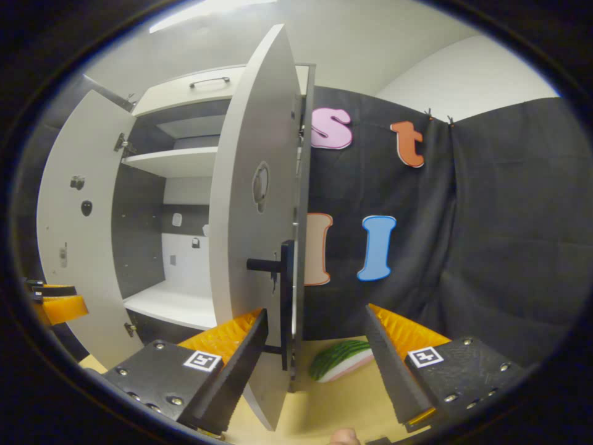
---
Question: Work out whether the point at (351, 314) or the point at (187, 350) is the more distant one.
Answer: It's the point at (351, 314).

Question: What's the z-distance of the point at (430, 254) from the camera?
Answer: The depth is 73.7 centimeters.

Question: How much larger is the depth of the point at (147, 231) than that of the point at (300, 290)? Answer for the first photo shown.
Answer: I'd say 14.4 centimeters.

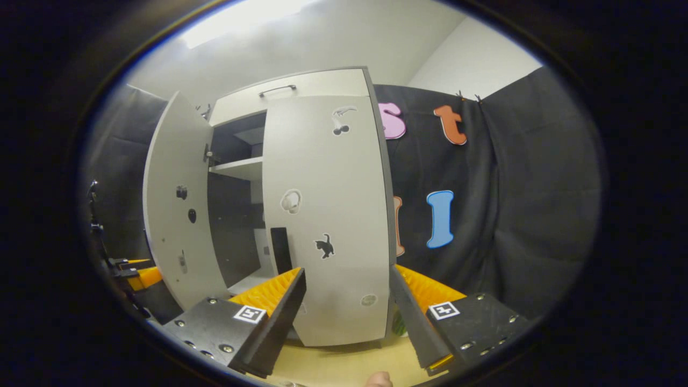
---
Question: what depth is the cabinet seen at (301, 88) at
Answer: Its depth is about 39.4 centimeters.

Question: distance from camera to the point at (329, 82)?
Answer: About 39.4 centimeters from the camera.

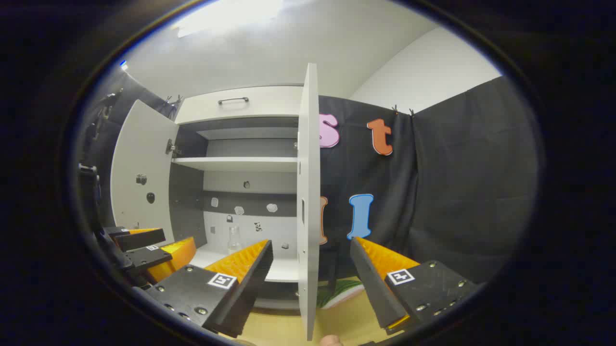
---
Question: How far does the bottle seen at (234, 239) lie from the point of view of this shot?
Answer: 54.8 centimeters, roughly.

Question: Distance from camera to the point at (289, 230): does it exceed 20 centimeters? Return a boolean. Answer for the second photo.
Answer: True

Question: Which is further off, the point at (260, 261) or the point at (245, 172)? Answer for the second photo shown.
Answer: I'd go with the point at (260, 261).

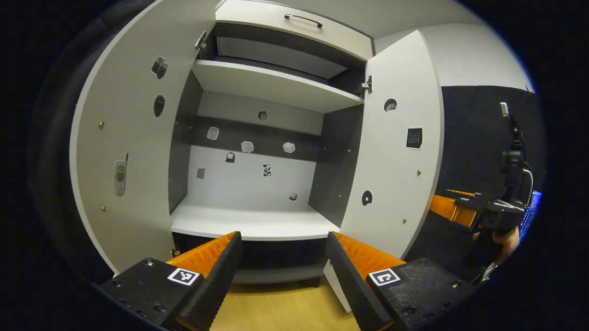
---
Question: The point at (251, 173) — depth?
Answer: 61.8 centimeters or so.

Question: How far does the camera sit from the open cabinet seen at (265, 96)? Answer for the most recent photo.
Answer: 54.9 centimeters, roughly.

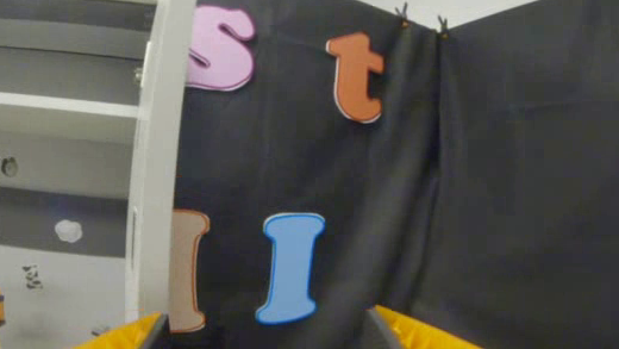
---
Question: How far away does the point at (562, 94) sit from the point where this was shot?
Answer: 76.1 centimeters from the camera.

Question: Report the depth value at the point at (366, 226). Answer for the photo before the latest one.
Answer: The point at (366, 226) sits about 36.4 centimeters away.

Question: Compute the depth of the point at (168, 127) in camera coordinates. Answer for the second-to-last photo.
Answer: Its depth is about 27.1 centimeters.

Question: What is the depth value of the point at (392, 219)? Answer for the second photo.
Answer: About 36.8 centimeters from the camera.

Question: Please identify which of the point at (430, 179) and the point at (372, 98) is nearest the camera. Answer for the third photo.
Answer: The point at (430, 179) is closer.

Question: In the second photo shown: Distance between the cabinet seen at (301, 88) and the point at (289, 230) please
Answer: I'd say 44.1 centimeters.

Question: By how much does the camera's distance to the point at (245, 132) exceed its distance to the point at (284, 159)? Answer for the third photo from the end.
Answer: Depth difference is 14.9 centimeters.

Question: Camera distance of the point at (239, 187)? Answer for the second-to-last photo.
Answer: Maybe 61.3 centimeters.

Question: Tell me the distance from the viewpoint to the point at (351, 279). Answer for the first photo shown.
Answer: That's 76.0 centimeters.

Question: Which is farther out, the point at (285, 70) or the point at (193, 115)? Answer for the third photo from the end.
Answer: The point at (285, 70) lies farther out.

